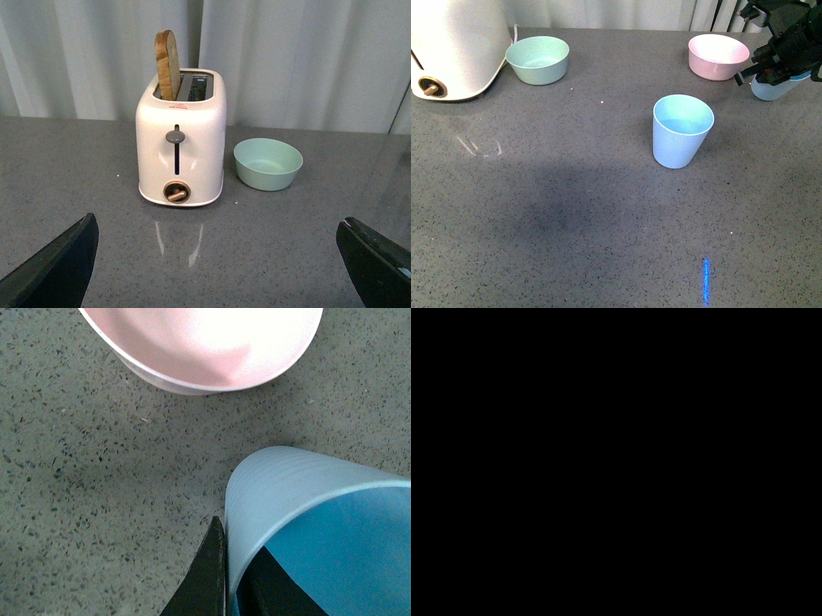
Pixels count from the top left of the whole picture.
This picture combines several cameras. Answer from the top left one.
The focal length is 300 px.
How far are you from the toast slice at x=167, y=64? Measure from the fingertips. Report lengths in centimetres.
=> ~36.7 cm
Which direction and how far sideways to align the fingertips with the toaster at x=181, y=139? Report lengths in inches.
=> Left 0.7 in
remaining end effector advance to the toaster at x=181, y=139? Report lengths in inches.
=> ~10.3 in
